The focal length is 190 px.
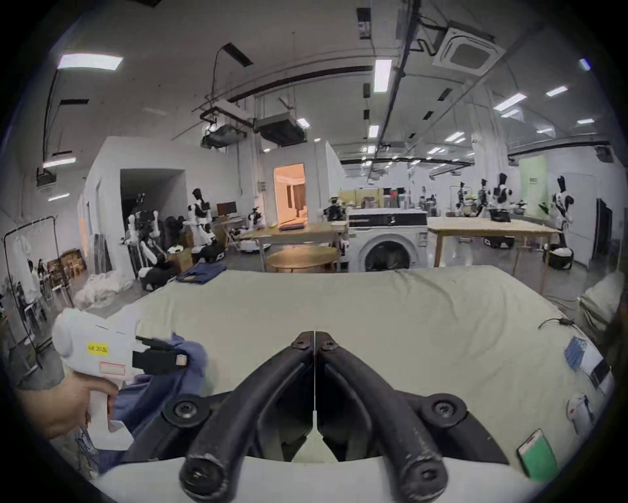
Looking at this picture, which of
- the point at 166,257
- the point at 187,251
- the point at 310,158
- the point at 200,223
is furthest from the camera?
the point at 310,158

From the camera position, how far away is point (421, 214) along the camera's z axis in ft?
3.73

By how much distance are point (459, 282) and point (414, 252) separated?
0.57 m

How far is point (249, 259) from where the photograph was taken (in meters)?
3.49

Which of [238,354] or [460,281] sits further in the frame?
[460,281]

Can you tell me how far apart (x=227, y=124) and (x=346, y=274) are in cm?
560.0

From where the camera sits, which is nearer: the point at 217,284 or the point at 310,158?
the point at 217,284

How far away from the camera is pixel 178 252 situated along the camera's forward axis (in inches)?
101.80

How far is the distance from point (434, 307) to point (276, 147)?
692.0 cm

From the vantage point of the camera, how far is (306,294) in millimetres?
764

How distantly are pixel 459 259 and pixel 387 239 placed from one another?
7.619 ft

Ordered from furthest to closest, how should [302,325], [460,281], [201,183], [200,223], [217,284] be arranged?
[201,183] > [200,223] > [217,284] > [460,281] > [302,325]

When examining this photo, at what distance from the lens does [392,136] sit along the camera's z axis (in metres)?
6.92

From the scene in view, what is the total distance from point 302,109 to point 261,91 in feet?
13.13

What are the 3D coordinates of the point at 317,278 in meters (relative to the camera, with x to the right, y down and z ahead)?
(0.015, 0.135, 0.932)

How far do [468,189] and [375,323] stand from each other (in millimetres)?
6629

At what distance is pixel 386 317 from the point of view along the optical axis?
0.54m

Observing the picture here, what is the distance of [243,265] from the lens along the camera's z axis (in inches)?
123.50

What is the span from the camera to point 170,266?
2.36 m

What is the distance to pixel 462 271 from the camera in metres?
0.76

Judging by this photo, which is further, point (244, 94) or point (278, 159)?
point (278, 159)

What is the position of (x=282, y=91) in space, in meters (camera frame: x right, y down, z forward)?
(-1.084, -5.535, 4.811)

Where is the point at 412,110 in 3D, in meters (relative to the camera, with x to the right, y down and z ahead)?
(4.328, -6.174, 5.830)
